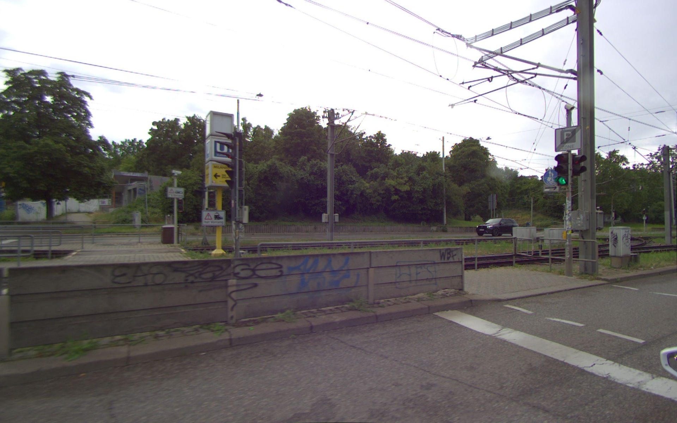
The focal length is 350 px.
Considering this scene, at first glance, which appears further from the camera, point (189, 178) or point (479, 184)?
point (479, 184)

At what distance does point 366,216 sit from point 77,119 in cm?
2630

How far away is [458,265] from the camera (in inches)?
254

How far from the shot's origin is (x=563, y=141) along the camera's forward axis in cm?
905

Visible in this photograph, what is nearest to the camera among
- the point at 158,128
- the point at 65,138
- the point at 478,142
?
the point at 65,138

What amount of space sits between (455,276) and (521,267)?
4588 millimetres

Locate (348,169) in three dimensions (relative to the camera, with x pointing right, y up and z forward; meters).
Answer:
(0.70, 4.23, 34.47)

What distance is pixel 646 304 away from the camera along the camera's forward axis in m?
6.08

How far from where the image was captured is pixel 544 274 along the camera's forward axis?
346 inches

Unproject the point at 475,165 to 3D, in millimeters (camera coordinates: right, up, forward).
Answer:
(21002, 7301, 54297)

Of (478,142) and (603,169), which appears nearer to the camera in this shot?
(478,142)

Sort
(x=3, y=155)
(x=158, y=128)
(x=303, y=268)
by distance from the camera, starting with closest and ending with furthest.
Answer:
1. (x=303, y=268)
2. (x=3, y=155)
3. (x=158, y=128)

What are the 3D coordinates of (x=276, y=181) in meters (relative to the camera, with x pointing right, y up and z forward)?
(-5.34, 2.58, 28.82)

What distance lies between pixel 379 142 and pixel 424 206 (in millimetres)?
14330

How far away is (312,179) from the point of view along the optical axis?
31125 mm

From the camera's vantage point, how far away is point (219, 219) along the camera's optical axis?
11.6 metres

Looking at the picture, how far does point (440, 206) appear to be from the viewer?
43.5 meters

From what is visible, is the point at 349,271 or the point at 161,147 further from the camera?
the point at 161,147

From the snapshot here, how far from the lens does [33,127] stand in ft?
83.7

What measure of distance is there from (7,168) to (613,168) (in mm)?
92508

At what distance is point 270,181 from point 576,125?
24.2 metres

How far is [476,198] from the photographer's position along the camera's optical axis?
52225 mm

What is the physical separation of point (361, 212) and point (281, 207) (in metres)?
9.18
